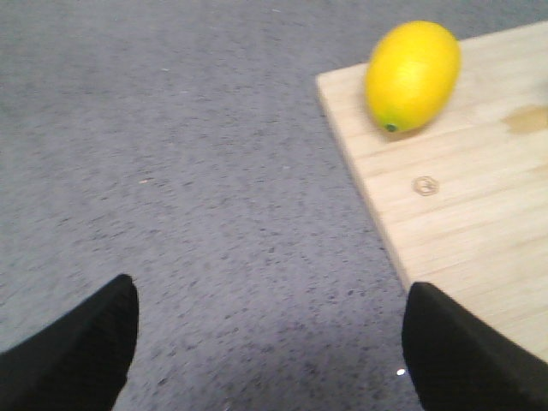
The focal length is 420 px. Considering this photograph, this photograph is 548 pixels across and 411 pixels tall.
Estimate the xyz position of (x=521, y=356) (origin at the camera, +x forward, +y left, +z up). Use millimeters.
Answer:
(81, -47, -32)

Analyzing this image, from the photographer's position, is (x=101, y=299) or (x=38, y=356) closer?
(x=38, y=356)

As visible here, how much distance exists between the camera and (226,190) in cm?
32.3

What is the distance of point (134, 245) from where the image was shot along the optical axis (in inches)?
11.88

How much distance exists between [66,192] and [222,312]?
0.16 metres

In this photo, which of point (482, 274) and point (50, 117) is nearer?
point (482, 274)

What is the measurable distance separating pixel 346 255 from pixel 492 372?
0.697 feet

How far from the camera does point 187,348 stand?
0.26 meters

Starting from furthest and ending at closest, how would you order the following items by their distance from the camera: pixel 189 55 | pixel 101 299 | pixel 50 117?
pixel 189 55
pixel 50 117
pixel 101 299

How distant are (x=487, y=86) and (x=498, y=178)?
0.09 m

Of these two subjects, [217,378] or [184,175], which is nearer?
[217,378]

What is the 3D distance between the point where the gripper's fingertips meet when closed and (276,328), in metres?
0.16

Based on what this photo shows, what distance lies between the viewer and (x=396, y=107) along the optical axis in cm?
28.9

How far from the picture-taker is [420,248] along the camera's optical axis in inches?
10.66

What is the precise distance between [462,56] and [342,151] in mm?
137

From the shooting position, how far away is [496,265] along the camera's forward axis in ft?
0.86

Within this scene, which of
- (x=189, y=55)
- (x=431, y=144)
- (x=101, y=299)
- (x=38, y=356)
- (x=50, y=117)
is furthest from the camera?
(x=189, y=55)

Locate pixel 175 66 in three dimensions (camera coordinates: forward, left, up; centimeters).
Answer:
(40.4, 9.5, 11.6)

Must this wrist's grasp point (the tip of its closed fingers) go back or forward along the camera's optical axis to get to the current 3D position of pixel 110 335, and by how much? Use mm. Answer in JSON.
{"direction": "back", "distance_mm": 20}

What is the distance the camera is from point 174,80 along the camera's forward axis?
393 mm

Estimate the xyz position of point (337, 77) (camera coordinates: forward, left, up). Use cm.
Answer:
(35.7, -5.3, 9.4)

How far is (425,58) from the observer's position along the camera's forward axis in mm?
283

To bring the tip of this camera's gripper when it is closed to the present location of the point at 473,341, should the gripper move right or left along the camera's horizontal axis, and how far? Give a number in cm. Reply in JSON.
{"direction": "right", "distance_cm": 4.0}

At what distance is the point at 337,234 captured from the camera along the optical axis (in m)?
0.30

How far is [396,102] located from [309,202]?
0.09 m

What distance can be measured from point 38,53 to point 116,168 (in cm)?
18.1

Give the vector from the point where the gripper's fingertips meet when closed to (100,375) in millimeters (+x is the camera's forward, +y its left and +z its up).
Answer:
(-23, 37, -8)
